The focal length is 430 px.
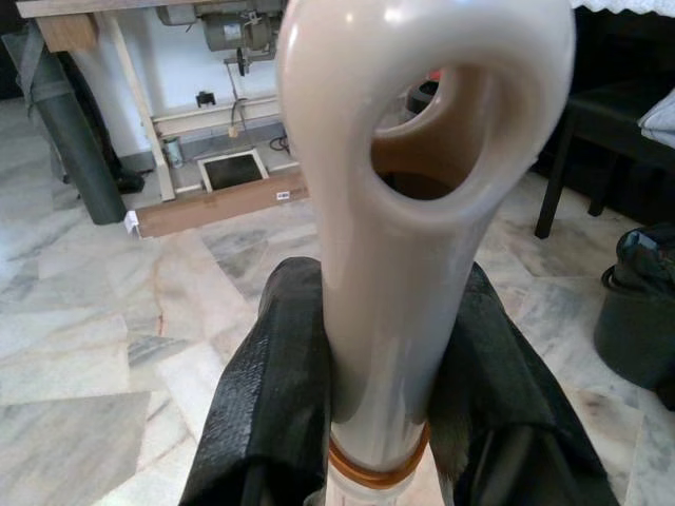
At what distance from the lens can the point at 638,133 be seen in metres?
0.968

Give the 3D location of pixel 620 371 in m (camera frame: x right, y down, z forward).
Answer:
(0.610, 0.266, 0.937)

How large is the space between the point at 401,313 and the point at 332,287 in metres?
0.010

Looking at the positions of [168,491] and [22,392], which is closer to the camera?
[168,491]

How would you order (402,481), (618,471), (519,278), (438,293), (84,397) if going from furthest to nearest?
(519,278), (84,397), (618,471), (402,481), (438,293)

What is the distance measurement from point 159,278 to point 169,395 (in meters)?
0.429

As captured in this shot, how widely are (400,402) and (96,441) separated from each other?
1.031 metres

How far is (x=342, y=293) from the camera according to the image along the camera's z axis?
0.061 metres

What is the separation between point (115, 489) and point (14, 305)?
2.334 feet

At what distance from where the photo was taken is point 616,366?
94.0 cm

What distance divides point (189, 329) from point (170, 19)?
0.947 meters

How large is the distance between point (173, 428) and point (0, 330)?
0.628 m

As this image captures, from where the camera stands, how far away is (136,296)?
1223mm

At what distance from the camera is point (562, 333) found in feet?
3.421

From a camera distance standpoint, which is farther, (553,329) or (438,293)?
(553,329)

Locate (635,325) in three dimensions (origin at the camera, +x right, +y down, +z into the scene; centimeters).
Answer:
(59.4, 15.1, 86.6)

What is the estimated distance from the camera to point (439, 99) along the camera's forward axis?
0.208 ft

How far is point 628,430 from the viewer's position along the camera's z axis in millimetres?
853

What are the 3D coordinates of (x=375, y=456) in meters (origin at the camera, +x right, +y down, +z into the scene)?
(0.007, 0.041, 0.085)

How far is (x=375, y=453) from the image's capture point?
8.4 cm

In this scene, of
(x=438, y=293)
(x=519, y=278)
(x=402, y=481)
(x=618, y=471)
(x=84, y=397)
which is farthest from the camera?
(x=519, y=278)

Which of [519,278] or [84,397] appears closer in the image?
[84,397]

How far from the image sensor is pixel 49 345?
1.090 meters
